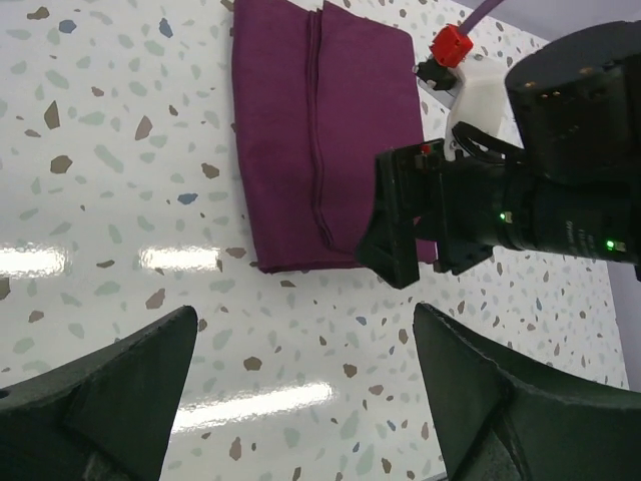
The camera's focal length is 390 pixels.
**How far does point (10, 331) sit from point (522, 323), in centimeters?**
Estimated: 63.0 centimeters.

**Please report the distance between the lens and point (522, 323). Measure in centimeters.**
60.1 centimeters or so.

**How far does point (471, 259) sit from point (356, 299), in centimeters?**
About 19.7 centimeters.

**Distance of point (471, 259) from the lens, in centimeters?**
That's 28.9 centimeters.

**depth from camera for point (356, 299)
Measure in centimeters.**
It's about 46.4 centimeters away.

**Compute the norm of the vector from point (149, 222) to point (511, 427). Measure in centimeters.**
Approximately 36.2 centimeters.

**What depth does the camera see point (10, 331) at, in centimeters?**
Point (10, 331) sits about 30.6 centimeters away.

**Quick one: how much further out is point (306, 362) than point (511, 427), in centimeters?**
That's about 34.8 centimeters.

